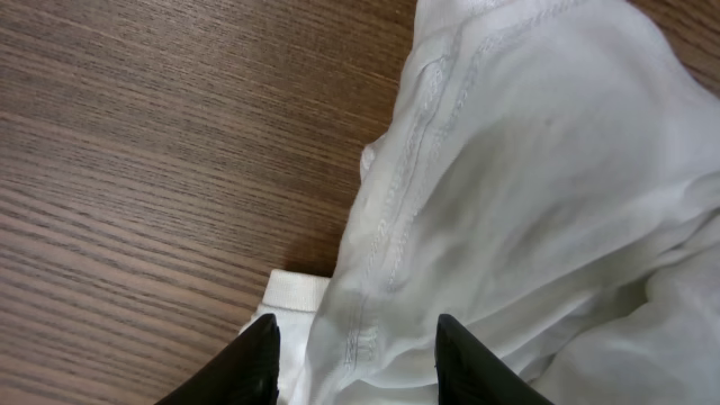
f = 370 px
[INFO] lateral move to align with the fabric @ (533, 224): Right by 6.7 centimetres.
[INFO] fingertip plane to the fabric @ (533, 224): 5.1 centimetres.
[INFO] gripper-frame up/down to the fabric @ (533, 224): Up by 0.4 centimetres.
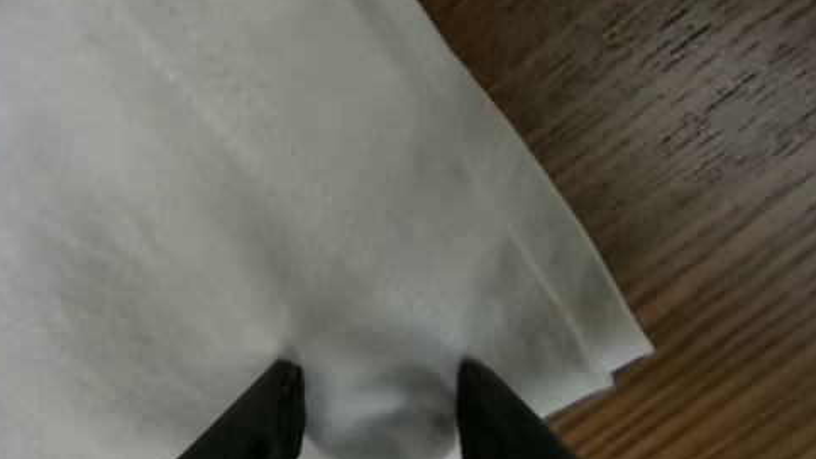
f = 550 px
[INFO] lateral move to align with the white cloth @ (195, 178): Left by 2.8 centimetres.
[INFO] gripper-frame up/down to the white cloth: Up by 3.8 centimetres.
